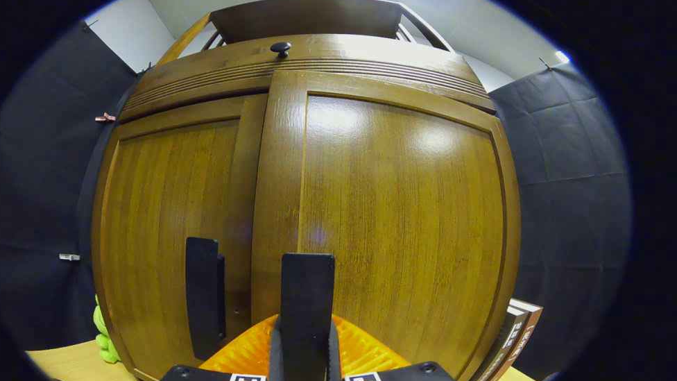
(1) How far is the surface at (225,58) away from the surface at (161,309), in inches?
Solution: 15 in.
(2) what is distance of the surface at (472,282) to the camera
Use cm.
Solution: 17 cm.
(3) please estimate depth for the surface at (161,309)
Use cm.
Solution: 15 cm.
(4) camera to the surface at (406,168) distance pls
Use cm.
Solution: 20 cm.
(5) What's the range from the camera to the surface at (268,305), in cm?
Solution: 15 cm.
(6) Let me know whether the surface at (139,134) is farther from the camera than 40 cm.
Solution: No.
